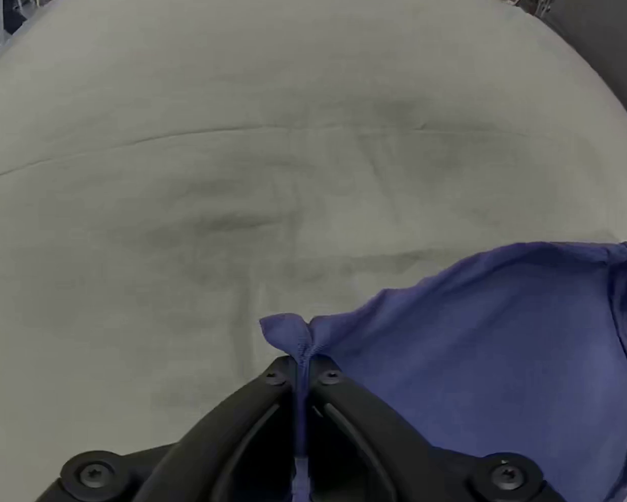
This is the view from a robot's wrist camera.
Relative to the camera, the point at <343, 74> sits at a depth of 320 mm.
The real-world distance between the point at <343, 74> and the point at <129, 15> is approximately 408 mm.
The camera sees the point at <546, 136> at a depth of 371 mm.
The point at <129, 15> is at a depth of 320 mm.
